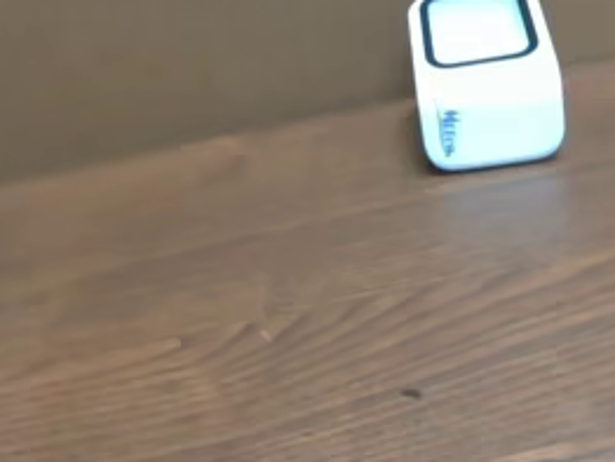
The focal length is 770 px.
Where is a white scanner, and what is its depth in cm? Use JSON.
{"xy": [489, 92], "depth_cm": 47.9}
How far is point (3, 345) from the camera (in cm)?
43.6
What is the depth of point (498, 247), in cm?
42.3
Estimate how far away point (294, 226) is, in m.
0.487
